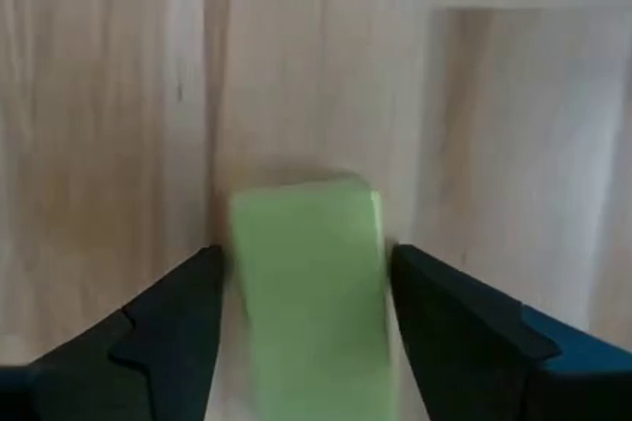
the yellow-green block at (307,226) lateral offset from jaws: left by 0.2 centimetres
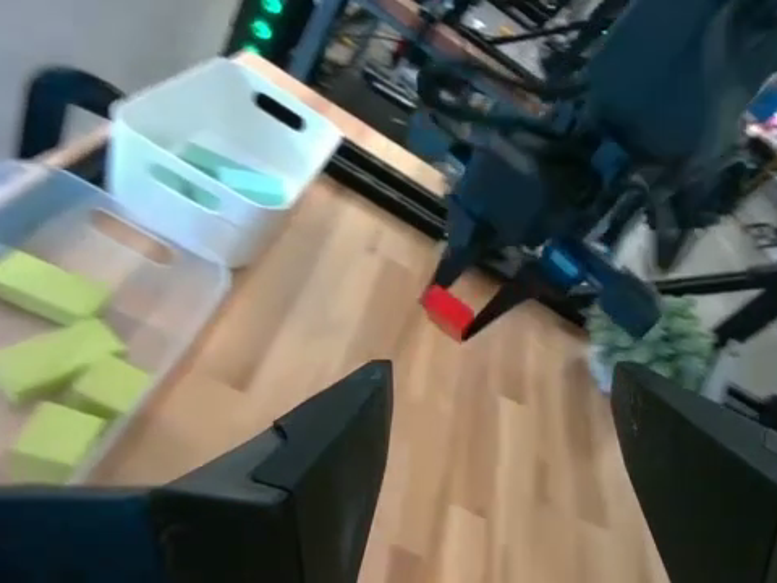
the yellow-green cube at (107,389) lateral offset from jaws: left by 21.1 centimetres
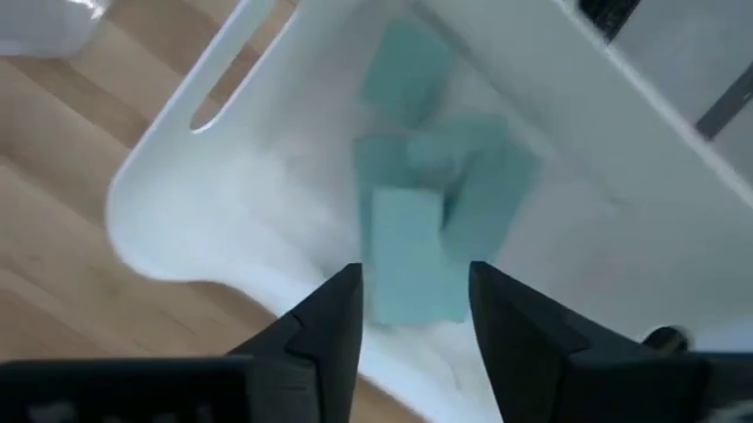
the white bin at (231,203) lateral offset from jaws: left by 8.9 centimetres
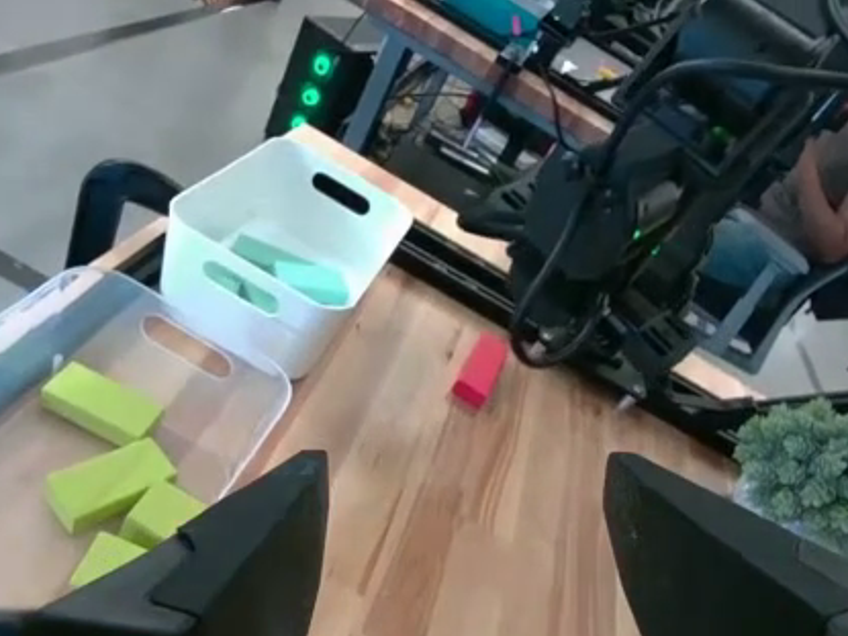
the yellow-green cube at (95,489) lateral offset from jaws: left by 17.5 centimetres
